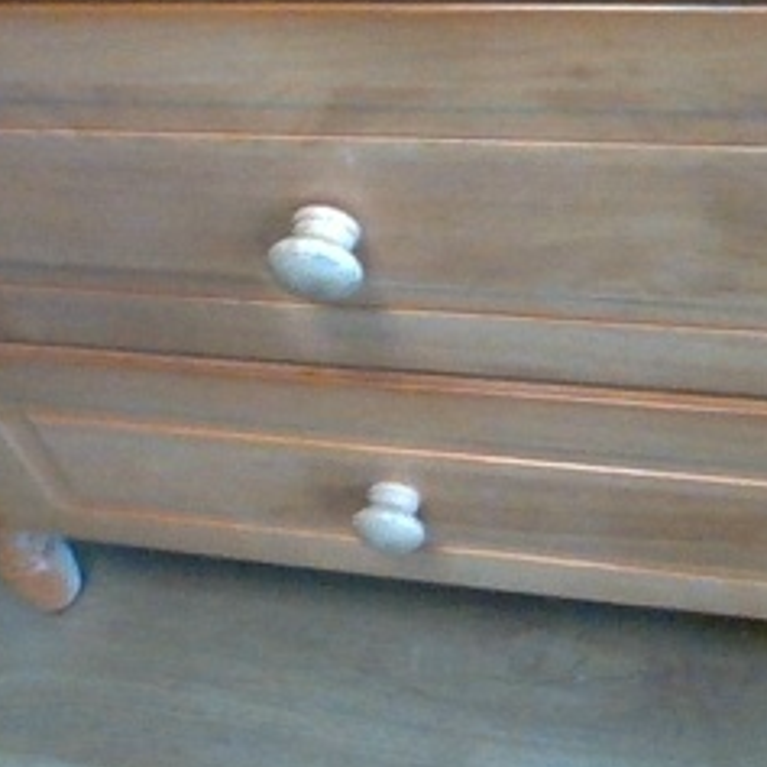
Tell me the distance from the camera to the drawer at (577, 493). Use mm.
433 millimeters
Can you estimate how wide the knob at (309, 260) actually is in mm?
22 millimeters
